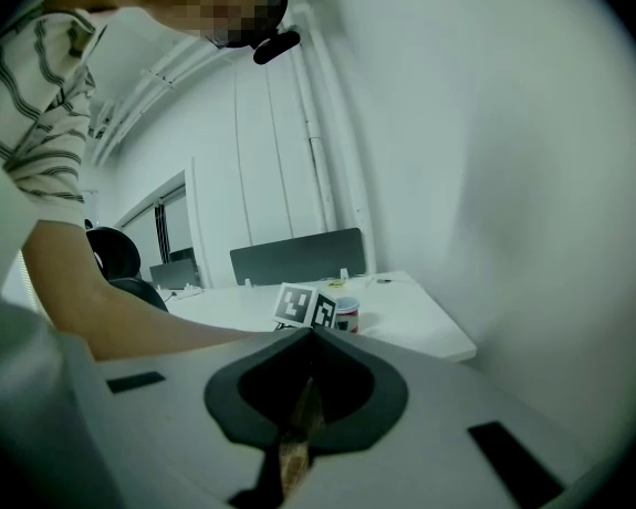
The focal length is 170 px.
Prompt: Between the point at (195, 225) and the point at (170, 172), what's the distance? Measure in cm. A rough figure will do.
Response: Roughly 64 centimetres.

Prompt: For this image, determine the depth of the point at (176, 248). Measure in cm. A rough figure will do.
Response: Roughly 148 centimetres.

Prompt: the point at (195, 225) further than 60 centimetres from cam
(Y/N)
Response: Y.

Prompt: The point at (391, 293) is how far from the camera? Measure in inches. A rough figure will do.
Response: Roughly 23 inches.

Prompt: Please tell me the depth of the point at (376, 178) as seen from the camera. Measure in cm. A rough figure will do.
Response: Roughly 87 centimetres.

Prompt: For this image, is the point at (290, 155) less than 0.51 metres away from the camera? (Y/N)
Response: N.

